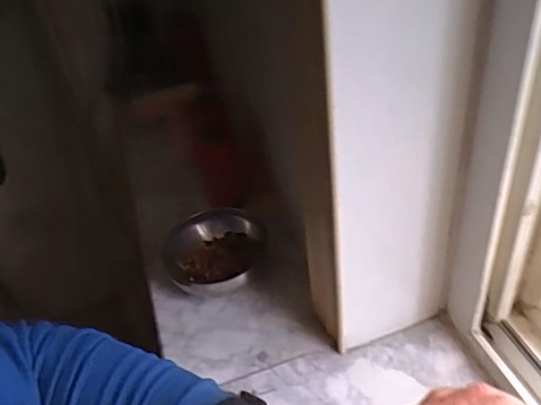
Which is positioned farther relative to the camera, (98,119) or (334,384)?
(98,119)

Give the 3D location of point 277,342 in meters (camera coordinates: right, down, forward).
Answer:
(0.006, 0.130, 0.487)

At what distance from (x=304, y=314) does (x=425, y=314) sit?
113mm

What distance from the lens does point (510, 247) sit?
40.1 cm

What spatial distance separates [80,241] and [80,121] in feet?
1.757

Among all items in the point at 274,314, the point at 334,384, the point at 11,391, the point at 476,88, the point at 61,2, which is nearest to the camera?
the point at 11,391

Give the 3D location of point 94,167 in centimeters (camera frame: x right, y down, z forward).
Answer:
(-31.9, -6.4, 94.9)

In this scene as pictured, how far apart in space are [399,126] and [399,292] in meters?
0.170

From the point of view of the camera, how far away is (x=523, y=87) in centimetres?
30.8

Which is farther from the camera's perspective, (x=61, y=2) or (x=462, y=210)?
(x=61, y=2)

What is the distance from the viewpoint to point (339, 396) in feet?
1.465

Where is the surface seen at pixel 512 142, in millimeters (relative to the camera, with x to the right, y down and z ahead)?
(154, -39, 334)

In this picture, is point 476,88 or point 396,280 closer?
point 476,88

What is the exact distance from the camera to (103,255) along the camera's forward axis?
133.6 centimetres

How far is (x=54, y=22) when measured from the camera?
0.744m

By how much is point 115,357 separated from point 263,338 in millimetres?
176

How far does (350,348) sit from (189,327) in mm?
157

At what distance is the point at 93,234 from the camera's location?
130.6 centimetres

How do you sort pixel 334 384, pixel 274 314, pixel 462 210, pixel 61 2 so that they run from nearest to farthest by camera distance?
pixel 462 210 → pixel 334 384 → pixel 274 314 → pixel 61 2

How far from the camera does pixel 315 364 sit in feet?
1.538

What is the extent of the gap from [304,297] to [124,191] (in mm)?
526

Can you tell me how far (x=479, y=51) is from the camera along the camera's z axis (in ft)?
1.067

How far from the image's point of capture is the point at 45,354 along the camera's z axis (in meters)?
0.337
